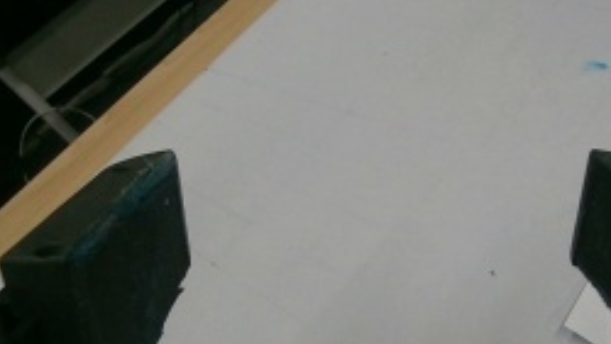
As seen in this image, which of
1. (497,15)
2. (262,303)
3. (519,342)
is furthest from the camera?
(497,15)

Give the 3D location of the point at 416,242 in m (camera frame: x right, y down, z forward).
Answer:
(0.052, 0.033, 0.242)

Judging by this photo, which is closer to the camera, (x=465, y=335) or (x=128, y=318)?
(x=128, y=318)

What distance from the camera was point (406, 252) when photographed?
24.1 cm

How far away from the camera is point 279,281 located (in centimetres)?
26.0

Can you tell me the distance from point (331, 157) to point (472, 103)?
0.084 m

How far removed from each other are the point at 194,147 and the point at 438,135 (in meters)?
0.166

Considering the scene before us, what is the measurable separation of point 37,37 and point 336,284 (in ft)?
5.175

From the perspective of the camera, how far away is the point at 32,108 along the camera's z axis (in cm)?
161.5

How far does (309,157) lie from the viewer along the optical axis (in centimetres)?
31.1

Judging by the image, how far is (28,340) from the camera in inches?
2.72

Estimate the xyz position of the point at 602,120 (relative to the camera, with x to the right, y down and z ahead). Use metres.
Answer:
(0.142, -0.025, 0.244)

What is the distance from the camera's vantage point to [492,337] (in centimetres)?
19.8

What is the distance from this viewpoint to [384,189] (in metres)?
0.271

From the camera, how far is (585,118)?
0.816 ft

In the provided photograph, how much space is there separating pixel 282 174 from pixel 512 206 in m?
0.132

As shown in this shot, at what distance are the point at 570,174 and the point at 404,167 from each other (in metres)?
0.082

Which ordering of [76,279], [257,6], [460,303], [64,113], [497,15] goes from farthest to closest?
[64,113], [257,6], [497,15], [460,303], [76,279]

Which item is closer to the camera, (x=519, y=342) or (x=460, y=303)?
(x=519, y=342)

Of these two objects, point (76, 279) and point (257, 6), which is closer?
point (76, 279)

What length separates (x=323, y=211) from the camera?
0.914 ft

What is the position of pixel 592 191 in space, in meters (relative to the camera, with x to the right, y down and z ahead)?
(0.055, 0.004, 0.097)

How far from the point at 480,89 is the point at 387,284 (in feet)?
0.418
